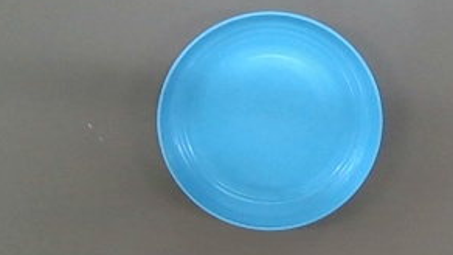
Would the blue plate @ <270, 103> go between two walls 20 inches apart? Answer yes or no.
yes
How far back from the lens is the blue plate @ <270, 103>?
21.3 inches
